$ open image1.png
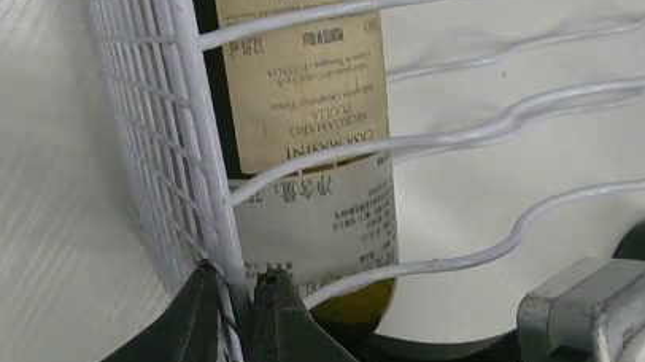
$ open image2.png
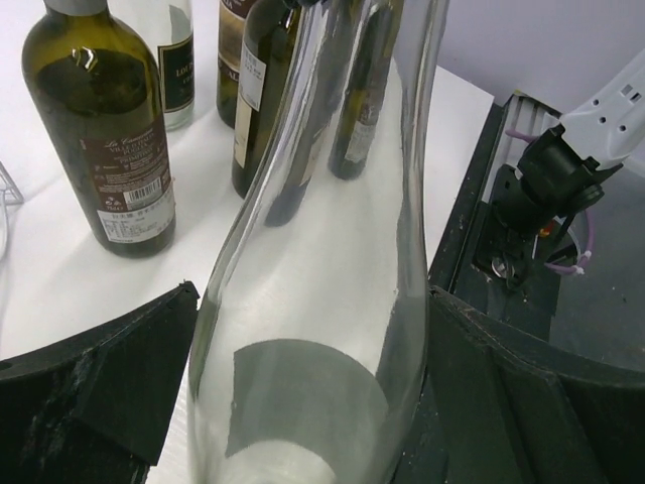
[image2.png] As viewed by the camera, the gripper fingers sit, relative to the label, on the right.
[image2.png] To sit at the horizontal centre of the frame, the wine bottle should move right.
